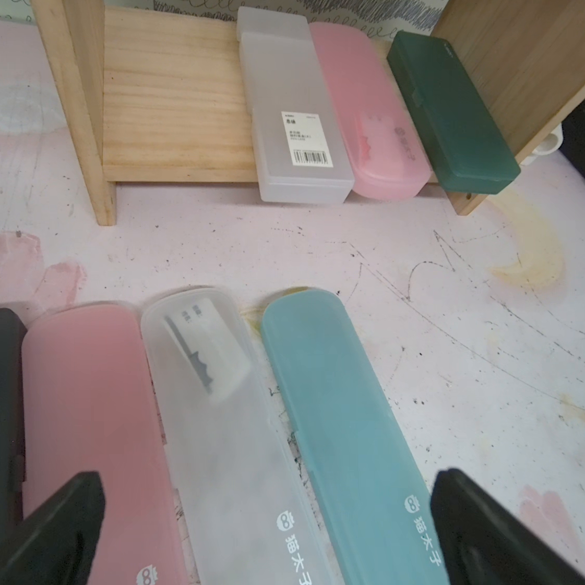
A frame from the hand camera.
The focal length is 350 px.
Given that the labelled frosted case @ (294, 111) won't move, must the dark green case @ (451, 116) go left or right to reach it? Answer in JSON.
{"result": "left"}

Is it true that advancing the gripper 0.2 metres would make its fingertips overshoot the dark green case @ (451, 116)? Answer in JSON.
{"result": false}

